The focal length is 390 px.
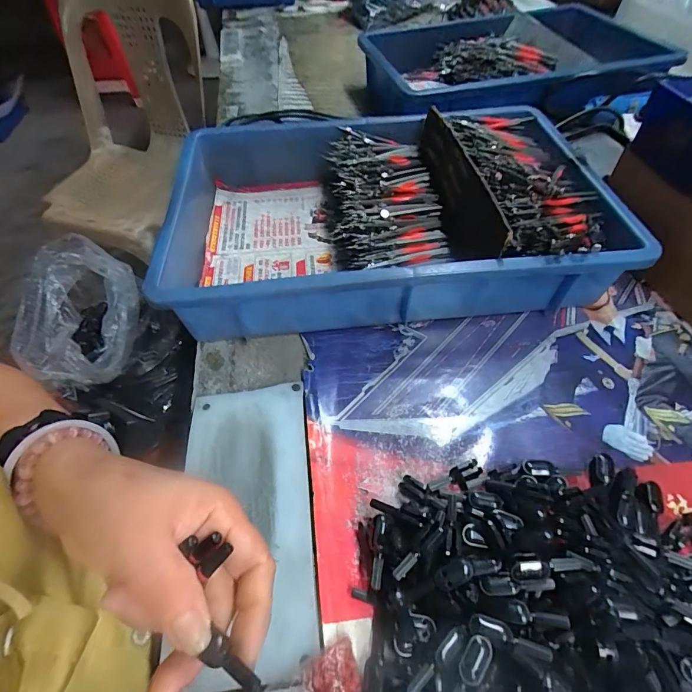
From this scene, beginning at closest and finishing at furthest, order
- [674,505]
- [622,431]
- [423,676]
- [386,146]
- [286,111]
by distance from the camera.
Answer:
[423,676] < [674,505] < [622,431] < [386,146] < [286,111]

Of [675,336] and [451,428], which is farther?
[675,336]

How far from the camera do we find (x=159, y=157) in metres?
1.141

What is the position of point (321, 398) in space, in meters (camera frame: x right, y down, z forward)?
(-0.021, 0.046, 0.342)

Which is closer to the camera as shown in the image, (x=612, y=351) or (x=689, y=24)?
(x=612, y=351)

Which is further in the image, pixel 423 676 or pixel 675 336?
pixel 675 336

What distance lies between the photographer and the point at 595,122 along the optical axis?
22.50 inches

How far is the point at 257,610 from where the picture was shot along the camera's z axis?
0.606 ft

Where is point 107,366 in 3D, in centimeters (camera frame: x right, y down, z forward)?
(-26.5, 2.3, 43.7)

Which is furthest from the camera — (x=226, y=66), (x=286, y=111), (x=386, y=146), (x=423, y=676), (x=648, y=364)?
(x=226, y=66)

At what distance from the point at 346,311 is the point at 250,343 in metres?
0.103

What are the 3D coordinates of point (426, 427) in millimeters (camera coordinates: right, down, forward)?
(66, 67, 325)

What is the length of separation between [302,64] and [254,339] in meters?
0.764

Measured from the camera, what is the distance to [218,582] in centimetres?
19.9

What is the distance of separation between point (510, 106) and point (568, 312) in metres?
0.293

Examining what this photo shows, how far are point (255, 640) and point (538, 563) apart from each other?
0.546 feet

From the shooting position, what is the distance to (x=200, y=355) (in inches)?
14.81

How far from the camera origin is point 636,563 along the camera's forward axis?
0.809ft

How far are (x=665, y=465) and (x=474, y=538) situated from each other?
0.171 meters

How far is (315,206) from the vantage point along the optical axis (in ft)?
1.662

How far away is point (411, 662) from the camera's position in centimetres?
22.4

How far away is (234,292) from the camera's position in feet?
1.042

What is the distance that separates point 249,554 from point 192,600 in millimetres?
31
